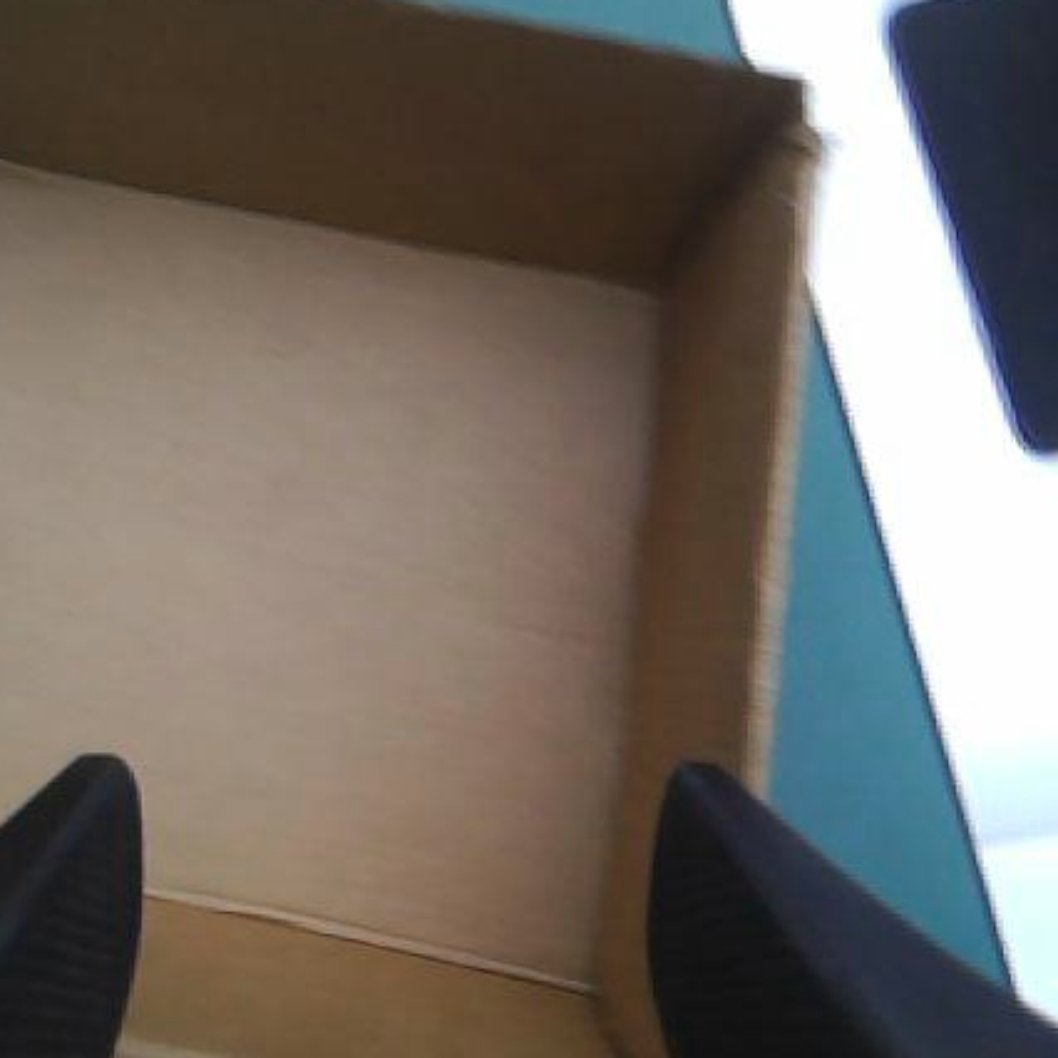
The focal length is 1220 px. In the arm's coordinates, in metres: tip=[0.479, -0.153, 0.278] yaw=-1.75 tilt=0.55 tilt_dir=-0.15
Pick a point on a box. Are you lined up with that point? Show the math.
Box: pixel (316, 351)
Spot straight below the gripper: (392, 795)
Offset right in the image ~ -0.023 m
Offset up in the image ~ 0.117 m
Image right, in the arm's axes = (cos(yaw), sin(yaw)) = (cos(-1.75), sin(-1.75)) = (-0.178, -0.984)
Image up, in the arm's axes = (-sin(yaw), cos(yaw)) = (0.984, -0.178)
Move = offset right * image right + offset up * image up = -0.023 * (-0.178, -0.984) + 0.117 * (0.984, -0.178) = (0.119, 0.002) m
Goal = tip + move = (0.479, -0.153) + (0.119, 0.002) = (0.598, -0.151) m
Length of the move = sqrt(0.119**2 + 0.002**2) = 0.119 m
Lined up (within 0.02 m)? 0.119 >= 0.02, so no
